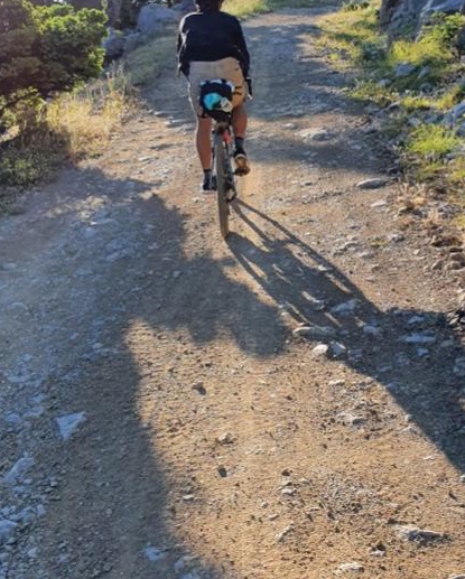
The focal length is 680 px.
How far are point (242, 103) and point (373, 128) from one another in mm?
3191

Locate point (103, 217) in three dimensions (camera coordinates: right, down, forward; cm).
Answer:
(-142, -80, 756)

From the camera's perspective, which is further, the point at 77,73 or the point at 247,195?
the point at 77,73

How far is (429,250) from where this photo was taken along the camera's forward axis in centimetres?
559

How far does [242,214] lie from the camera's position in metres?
7.06

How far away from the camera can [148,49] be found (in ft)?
64.6

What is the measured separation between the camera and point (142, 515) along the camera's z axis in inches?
128

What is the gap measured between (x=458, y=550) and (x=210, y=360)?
6.85ft

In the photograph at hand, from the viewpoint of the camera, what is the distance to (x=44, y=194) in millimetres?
8591

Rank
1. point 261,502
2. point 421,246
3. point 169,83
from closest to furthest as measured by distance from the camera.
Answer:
1. point 261,502
2. point 421,246
3. point 169,83

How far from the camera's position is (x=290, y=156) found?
8.84 meters

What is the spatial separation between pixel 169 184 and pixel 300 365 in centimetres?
471

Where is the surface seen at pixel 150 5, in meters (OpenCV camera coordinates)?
(-3.43, -11.90, 27.67)

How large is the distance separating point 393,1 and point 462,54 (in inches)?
228

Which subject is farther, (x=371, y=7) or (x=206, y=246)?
(x=371, y=7)

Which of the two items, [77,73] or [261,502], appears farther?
[77,73]

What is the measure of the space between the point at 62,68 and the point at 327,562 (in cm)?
884

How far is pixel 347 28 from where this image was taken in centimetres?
1849

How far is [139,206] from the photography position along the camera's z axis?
7.82 meters

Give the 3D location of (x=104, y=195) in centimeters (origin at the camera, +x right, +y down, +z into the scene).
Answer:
(-156, -116, 835)

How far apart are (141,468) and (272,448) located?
0.67m

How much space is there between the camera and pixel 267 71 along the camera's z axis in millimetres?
14822

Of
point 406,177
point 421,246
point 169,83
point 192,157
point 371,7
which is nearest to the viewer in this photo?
point 421,246
